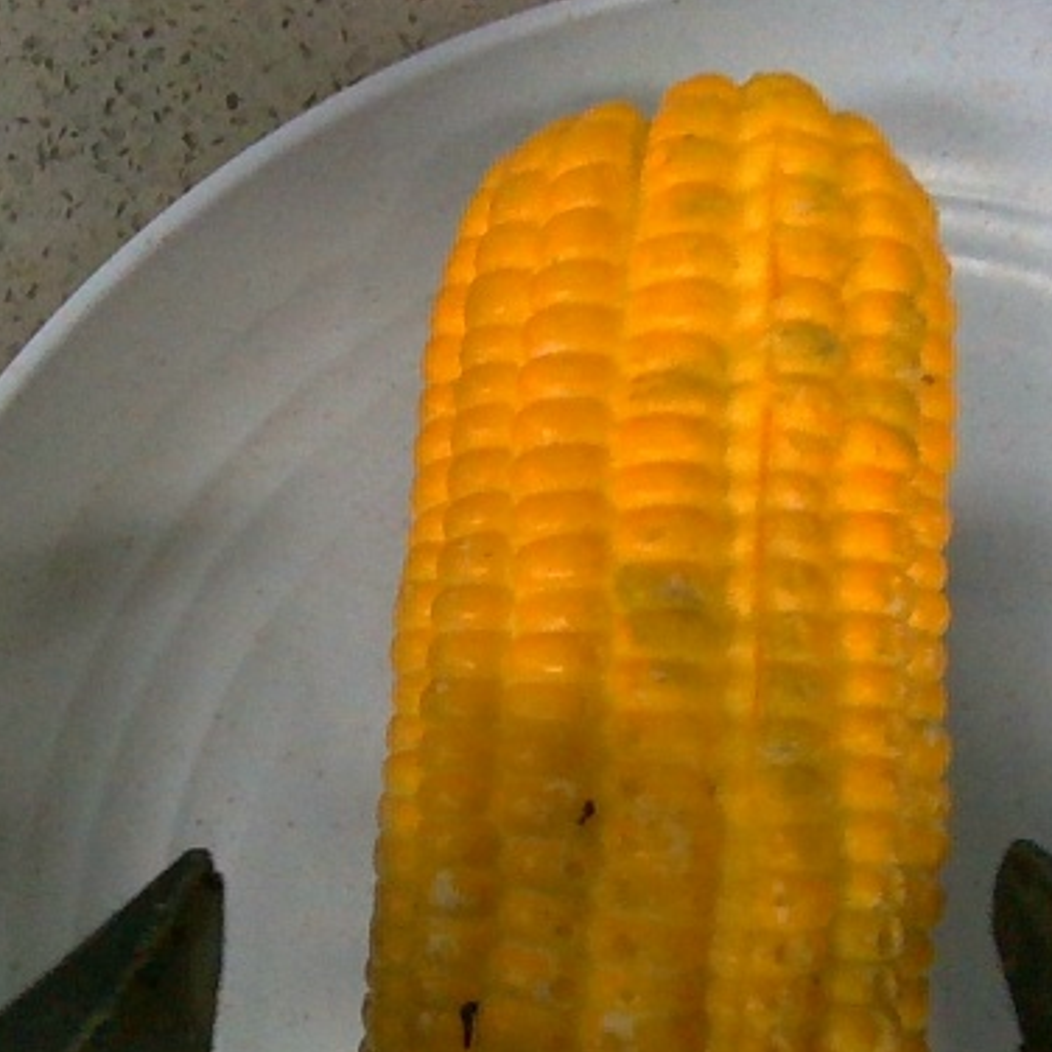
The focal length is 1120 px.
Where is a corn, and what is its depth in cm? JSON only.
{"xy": [667, 801], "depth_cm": 8.4}
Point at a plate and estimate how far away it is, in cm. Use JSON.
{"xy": [107, 667], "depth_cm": 12.4}
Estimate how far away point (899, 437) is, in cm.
9.1
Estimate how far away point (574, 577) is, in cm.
8.9
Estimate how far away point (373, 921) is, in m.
0.094
